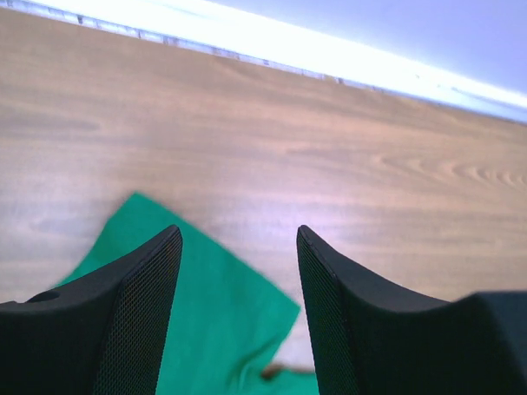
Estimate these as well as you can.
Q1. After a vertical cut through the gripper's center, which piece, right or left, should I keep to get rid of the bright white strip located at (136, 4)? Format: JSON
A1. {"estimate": "right"}

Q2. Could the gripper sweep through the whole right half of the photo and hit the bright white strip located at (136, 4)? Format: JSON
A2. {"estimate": "no"}

